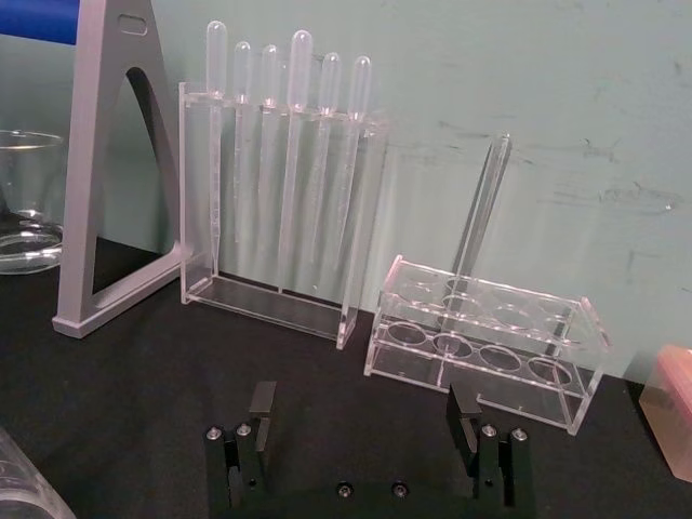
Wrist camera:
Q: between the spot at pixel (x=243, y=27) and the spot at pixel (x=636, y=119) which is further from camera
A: the spot at pixel (x=243, y=27)
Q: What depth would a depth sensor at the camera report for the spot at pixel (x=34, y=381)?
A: 10.9 inches
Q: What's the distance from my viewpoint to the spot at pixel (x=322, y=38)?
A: 13.5 inches
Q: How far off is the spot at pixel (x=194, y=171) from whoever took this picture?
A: 14.3 inches
